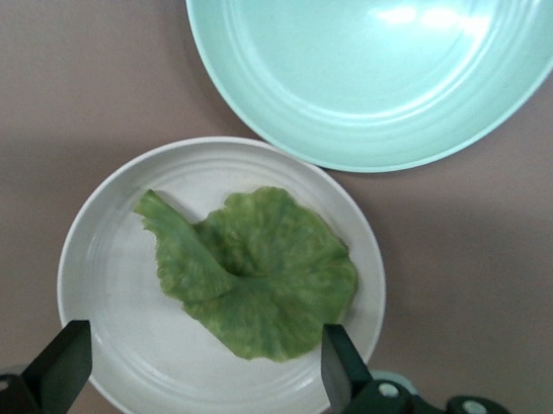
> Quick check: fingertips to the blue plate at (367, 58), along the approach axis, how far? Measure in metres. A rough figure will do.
0.06 metres from the fingertips.
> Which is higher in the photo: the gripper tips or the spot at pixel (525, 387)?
The gripper tips are higher in the photo.
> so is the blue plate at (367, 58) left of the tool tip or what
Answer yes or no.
no
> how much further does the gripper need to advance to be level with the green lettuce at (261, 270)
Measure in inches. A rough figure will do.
Looks like 3 inches.
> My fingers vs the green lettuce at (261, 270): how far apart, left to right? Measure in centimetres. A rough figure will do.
It comes to 3 centimetres to the right.
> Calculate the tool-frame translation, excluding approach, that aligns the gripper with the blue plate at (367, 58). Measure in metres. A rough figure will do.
Move 0.08 metres to the right and 0.13 metres up.
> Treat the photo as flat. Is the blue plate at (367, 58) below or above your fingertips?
In the photo, the blue plate at (367, 58) is above the fingertips.
